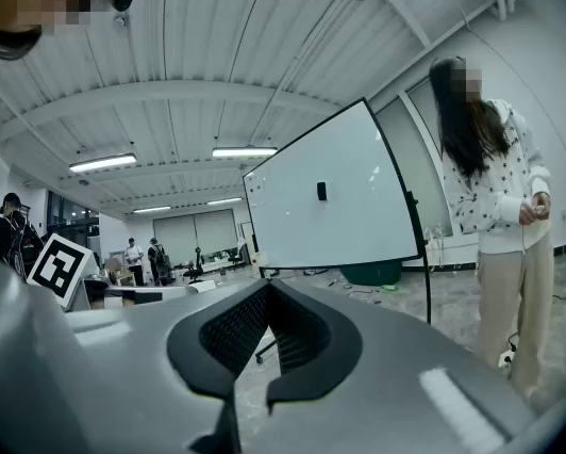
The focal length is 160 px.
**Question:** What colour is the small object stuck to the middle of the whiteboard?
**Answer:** It is black.

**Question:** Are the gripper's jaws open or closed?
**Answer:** Closed, with the tips together

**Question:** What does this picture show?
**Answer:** A gripper's wide-angle view of a bright indoor workspace, with a whiteboard on a stand, a long-haired person standing to its right and other people in the background.

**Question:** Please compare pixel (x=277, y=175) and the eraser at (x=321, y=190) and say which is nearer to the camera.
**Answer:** Looking at pixel (x=277, y=175) and the eraser at (x=321, y=190), what sits nearer the lens is the eraser at (x=321, y=190).

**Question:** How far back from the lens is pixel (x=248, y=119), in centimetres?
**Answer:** Pixel (x=248, y=119) lies at roughly 188.2 cm from the camera.

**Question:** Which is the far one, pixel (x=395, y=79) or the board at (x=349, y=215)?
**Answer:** For pixel (x=395, y=79) versus the board at (x=349, y=215), the deeper object is pixel (x=395, y=79).

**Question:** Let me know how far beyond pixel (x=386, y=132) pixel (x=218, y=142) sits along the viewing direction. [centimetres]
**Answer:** Measured from the camera, pixel (x=218, y=142) sits behind pixel (x=386, y=132) by 35.4 cm.

